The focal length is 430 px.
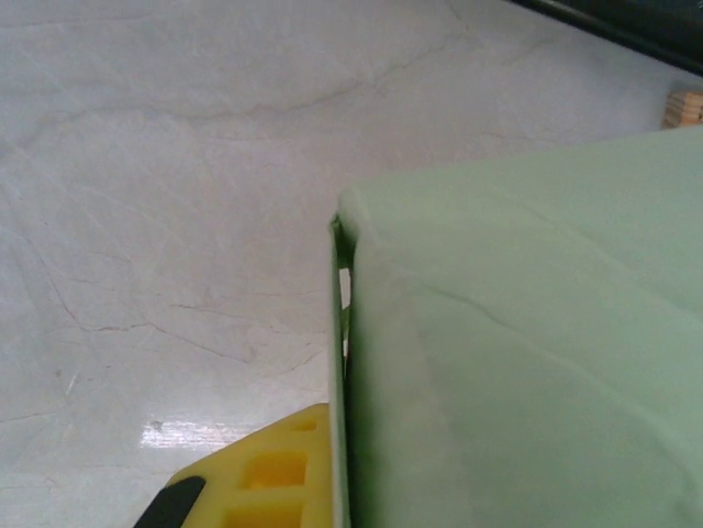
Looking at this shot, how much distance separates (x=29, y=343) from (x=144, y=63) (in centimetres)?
16.4

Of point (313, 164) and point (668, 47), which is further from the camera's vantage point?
point (668, 47)

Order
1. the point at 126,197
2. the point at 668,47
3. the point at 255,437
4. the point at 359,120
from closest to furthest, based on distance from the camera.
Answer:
1. the point at 255,437
2. the point at 126,197
3. the point at 359,120
4. the point at 668,47

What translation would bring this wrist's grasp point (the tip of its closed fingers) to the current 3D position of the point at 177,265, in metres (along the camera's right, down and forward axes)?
(-0.096, -0.035, 0.152)

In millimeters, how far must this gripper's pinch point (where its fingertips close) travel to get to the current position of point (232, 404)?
188

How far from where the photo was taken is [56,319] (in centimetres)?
23.4

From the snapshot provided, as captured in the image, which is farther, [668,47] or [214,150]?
[668,47]

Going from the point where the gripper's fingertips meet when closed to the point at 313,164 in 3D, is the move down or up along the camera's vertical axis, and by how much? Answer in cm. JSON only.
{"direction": "up", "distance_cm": 9.5}

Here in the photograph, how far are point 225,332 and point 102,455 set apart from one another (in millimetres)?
100

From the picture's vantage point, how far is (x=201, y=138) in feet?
0.785

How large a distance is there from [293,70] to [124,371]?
0.646ft

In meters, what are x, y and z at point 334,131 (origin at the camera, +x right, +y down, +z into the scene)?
(-0.006, -0.079, 0.255)

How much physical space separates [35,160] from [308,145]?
0.472ft

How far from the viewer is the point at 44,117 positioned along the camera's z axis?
22.1cm

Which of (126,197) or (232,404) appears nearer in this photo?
(126,197)

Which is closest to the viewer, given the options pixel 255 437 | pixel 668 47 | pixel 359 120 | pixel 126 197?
pixel 255 437

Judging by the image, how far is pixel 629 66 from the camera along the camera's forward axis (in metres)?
0.292

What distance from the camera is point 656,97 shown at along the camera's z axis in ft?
0.981

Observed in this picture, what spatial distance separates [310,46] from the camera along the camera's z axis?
24.6cm

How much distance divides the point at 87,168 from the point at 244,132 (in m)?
0.086

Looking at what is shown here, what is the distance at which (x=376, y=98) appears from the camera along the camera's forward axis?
0.258 metres

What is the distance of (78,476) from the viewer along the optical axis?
24.6 cm

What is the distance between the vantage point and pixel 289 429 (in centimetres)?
7.8

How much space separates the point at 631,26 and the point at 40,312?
0.392 metres

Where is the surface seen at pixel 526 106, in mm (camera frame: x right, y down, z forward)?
(118, -104, 279)

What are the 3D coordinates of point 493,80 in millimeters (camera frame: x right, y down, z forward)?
(94, -117, 272)

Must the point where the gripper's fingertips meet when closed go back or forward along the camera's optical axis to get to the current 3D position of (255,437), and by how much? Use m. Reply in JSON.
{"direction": "back", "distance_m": 0.018}
